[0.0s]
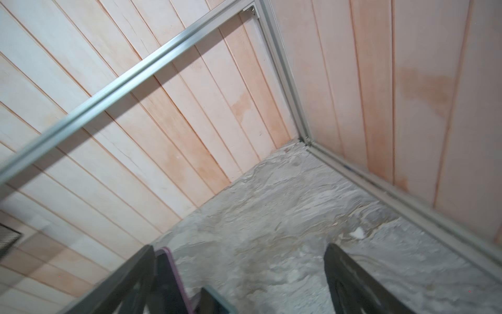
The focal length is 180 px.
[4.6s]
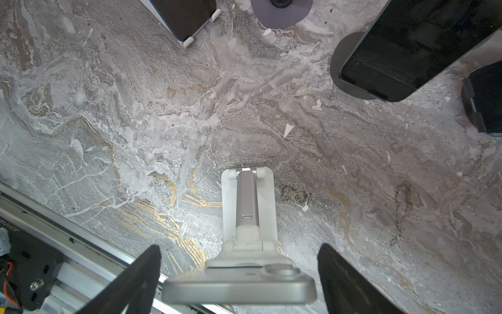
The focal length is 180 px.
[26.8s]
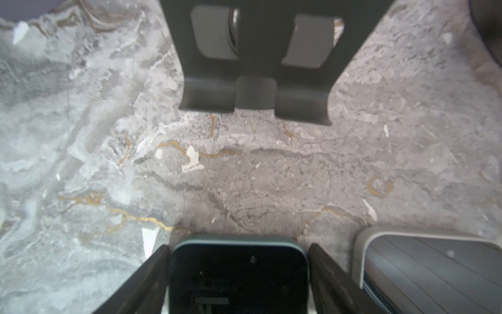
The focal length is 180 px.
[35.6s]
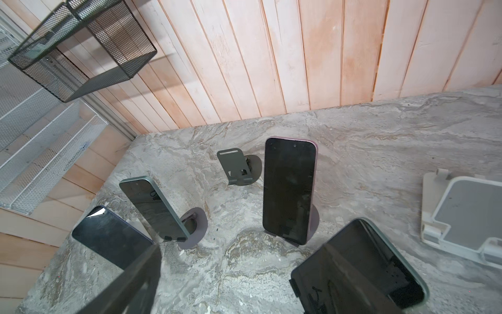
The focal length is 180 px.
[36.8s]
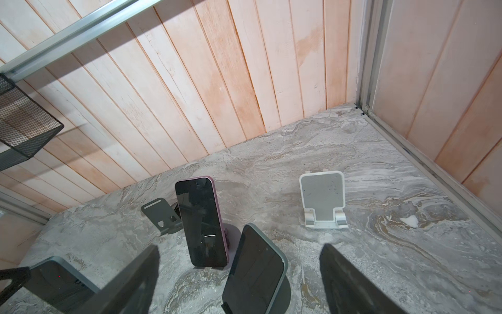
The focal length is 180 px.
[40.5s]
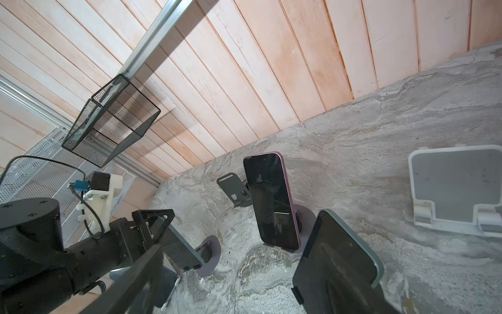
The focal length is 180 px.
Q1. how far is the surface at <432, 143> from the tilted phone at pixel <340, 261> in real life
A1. Looks like 33.0 cm.

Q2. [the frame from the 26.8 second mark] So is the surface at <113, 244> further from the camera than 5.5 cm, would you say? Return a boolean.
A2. True

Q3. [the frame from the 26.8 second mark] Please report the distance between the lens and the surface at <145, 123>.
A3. Approximately 9.8 cm.

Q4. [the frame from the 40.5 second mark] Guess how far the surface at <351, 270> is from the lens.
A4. Somewhere near 7.0 cm.

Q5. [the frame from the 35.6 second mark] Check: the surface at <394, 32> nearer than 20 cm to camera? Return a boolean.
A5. False

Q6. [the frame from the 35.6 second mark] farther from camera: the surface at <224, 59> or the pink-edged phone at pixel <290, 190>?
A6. The surface at <224, 59> lies farther out.

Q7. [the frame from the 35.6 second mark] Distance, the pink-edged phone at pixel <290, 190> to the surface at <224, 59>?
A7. Somewhere around 35.7 cm.

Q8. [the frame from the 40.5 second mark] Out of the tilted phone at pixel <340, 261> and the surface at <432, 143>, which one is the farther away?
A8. The farther one is the surface at <432, 143>.

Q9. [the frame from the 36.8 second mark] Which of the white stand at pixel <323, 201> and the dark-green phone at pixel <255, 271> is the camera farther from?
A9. It would be the white stand.

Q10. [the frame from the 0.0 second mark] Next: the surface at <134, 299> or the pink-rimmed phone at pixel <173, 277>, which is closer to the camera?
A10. The surface at <134, 299>.

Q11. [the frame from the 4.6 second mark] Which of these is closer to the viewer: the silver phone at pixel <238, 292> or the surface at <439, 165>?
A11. Should be the silver phone at pixel <238, 292>.

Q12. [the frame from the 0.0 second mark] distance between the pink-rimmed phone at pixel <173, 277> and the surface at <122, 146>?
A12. Approximately 33.6 cm.

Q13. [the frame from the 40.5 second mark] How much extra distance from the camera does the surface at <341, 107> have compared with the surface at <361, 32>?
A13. I'd say 8.5 cm.

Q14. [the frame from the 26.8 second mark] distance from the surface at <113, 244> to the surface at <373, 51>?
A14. That's roughly 17.6 cm.

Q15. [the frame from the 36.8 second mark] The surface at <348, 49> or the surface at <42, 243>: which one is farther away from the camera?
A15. The surface at <42, 243> is the more distant one.

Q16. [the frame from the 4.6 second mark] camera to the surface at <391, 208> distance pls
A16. I'd say 20.8 cm.

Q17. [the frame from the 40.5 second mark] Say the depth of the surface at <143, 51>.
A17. About 41.4 cm from the camera.

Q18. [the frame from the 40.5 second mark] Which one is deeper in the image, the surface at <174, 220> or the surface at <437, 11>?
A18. The surface at <174, 220>, by depth.

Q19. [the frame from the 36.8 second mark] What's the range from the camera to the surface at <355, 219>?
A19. Its depth is about 30.6 cm.

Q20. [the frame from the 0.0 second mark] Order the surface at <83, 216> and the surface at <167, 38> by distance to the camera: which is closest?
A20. The surface at <167, 38>, it seems.

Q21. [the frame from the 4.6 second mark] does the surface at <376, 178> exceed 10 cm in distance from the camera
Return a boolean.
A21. True

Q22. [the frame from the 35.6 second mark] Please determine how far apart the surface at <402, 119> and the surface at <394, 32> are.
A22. I get 15.3 cm.

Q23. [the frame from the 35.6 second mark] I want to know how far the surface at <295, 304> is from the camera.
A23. It's about 25.6 cm away.

